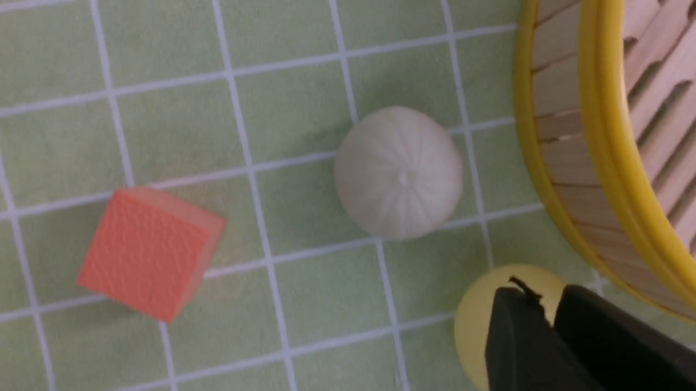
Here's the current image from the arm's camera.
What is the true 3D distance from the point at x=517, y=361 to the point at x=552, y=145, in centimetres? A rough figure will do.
13 cm

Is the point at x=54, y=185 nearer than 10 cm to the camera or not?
no

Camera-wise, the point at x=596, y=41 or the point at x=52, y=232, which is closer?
the point at x=596, y=41

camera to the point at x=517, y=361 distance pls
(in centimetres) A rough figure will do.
9 cm

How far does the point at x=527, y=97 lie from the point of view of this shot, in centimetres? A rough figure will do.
21 cm

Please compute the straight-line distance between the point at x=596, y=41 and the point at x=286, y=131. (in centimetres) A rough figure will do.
12 cm

